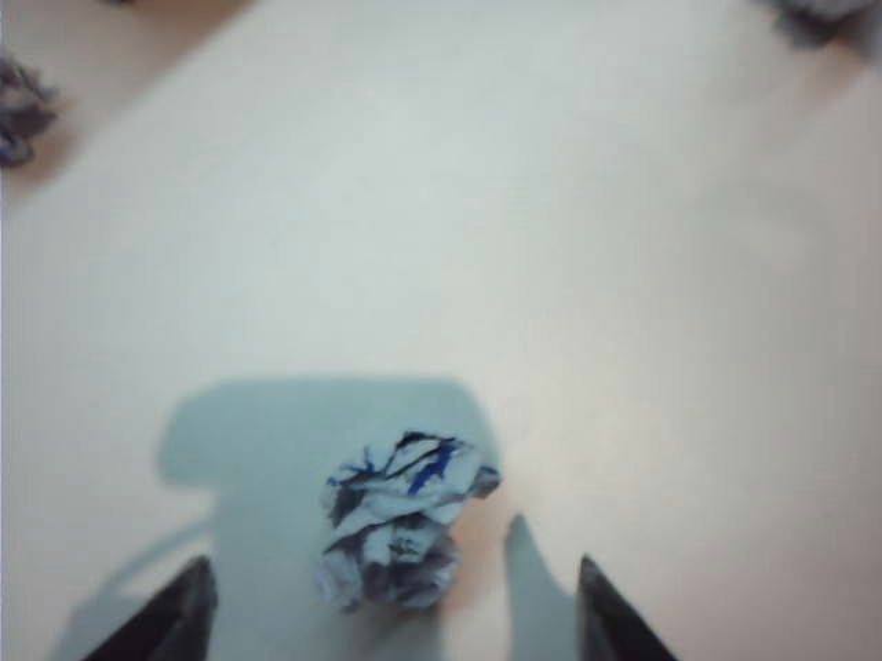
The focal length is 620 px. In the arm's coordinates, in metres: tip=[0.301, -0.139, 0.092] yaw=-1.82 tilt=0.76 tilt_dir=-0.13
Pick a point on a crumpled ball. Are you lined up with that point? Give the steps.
Crumpled ball: at (401, 521)
Where the gripper would land if lowered vertically: (425, 558)
Gap right in the picture ≈ -0.005 m
Gap up in the picture ≈ 0.007 m
Picture right, in the arm's axes = (cos(yaw), sin(yaw)) = (cos(-1.82), sin(-1.82)) = (-0.247, -0.969)
Picture up, in the arm's axes = (-sin(yaw), cos(yaw)) = (0.969, -0.247)
Move = gap right * picture right + gap up * picture up = -0.005 * (-0.247, -0.969) + 0.007 * (0.969, -0.247) = (0.008, 0.003) m
New position = tip + move = (0.301, -0.139) + (0.008, 0.003) = (0.309, -0.136) m
Length of the move = sqrt(0.008^2 + 0.003^2) = 0.009 m
Lined up (within 0.02 m)? 0.009 < 0.02, so yes
